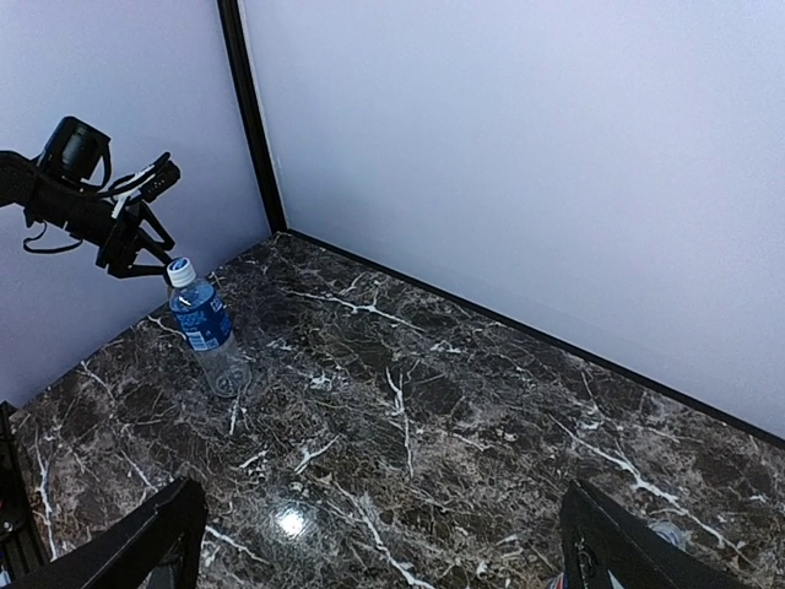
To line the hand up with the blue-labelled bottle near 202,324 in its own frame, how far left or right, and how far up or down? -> left by 8.5in and down by 5.9in
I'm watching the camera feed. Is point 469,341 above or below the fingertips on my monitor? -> above
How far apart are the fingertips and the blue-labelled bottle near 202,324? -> approximately 17.3in
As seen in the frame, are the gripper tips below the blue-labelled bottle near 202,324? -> yes
